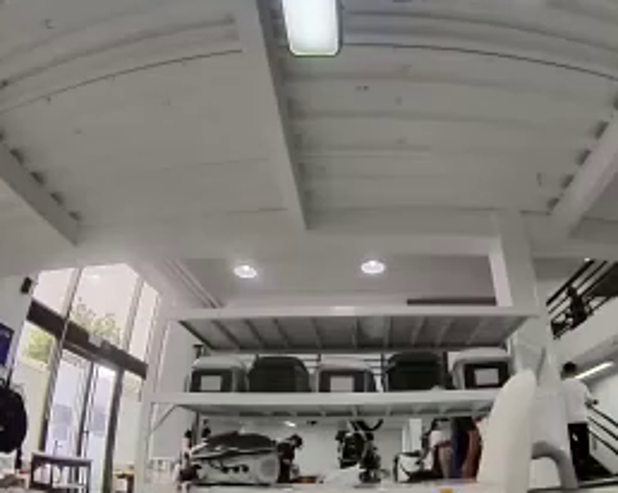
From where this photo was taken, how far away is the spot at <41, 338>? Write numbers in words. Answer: Thirteen feet
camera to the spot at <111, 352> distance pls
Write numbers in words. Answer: Sixteen feet
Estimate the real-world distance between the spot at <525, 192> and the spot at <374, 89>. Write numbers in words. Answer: Four feet
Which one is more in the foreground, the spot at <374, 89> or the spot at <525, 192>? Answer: The spot at <374, 89>
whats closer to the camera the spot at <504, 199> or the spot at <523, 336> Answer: The spot at <523, 336>
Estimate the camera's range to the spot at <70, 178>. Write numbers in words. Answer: Eight feet
